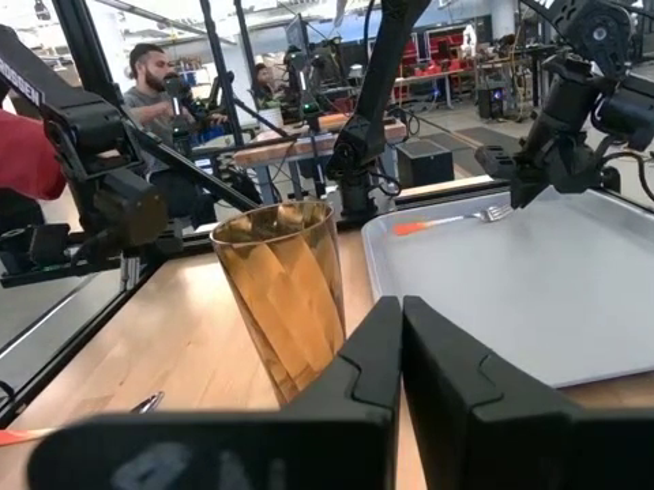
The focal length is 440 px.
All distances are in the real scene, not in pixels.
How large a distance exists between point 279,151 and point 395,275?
5.182 feet

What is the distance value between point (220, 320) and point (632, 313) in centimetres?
43.8

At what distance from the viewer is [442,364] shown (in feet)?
0.233

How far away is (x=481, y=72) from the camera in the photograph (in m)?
5.067

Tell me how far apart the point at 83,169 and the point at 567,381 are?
1.517 feet

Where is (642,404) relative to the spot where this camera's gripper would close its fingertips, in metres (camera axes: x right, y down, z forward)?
(0.196, 0.091, 0.176)

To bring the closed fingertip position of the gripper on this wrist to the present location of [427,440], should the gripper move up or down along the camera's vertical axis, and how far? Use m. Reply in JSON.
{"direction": "down", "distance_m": 0.018}

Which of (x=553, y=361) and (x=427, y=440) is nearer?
(x=427, y=440)

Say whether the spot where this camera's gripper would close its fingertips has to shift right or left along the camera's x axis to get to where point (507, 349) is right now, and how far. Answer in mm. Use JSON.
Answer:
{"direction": "right", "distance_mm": 137}

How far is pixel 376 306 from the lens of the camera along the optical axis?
0.320 ft

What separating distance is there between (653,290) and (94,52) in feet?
2.736

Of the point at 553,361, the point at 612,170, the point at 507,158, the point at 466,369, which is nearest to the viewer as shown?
the point at 466,369

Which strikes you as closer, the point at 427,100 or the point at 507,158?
the point at 507,158

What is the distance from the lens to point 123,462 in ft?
0.118

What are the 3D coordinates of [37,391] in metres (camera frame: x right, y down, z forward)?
(-0.301, 0.153, 0.488)

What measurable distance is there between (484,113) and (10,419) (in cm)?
546.8

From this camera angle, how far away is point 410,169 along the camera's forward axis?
90.63 inches

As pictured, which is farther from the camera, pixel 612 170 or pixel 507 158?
pixel 612 170

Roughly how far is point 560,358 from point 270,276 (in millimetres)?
244

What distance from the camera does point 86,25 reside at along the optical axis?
71.7cm

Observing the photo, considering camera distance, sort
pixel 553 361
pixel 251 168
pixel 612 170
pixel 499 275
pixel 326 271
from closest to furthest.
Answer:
1. pixel 326 271
2. pixel 553 361
3. pixel 499 275
4. pixel 612 170
5. pixel 251 168

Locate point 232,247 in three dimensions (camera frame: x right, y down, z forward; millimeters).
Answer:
(-59, 1, 287)

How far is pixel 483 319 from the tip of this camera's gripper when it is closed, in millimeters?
346

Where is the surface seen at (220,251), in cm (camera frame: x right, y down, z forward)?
(-7.0, 0.4, 30.0)

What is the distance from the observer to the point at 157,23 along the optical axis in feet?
14.248

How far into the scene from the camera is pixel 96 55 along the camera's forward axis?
0.734 meters

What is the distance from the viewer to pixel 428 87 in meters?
5.331
